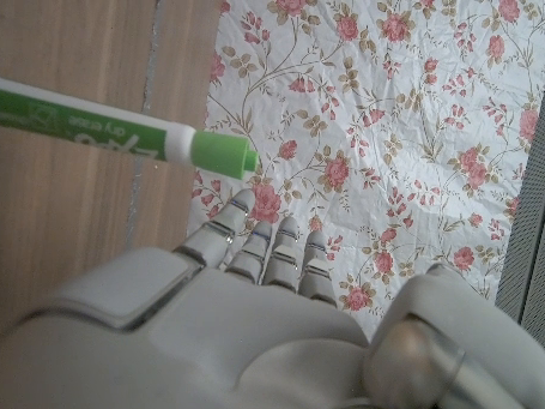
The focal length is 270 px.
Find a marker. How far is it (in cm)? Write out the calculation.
Pixel: (84, 120)
Edges: (86, 143), (96, 103)
Size in the image = √((96 - 86)² + (143 - 103)²) = 41 px
Physical size ≈ 1.6 cm
Depth = focal length · physical size / size in the image = 270 · 1.6 / 41 = 10.5 cm
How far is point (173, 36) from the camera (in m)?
0.308
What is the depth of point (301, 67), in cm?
56.1
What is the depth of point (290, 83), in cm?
56.0
